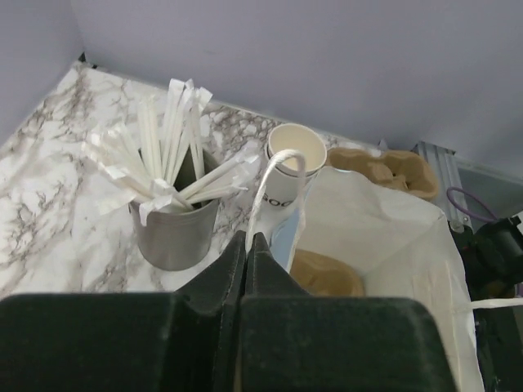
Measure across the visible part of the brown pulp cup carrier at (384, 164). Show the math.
True size ≈ 19.9 cm
Edges: (334, 148), (437, 182)
Size in the image = sqrt((437 - 334)^2 + (182 - 148)^2) = 108 px
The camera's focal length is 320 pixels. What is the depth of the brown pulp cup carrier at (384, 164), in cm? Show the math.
Distance = focal length * true size / size in the image = 320 * 19.9 / 108 = 59.0 cm
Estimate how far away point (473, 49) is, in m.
0.54
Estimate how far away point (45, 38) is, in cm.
53.4
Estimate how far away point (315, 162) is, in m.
0.46
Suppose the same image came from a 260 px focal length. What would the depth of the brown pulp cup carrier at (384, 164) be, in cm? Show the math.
Distance = focal length * true size / size in the image = 260 * 19.9 / 108 = 47.9 cm
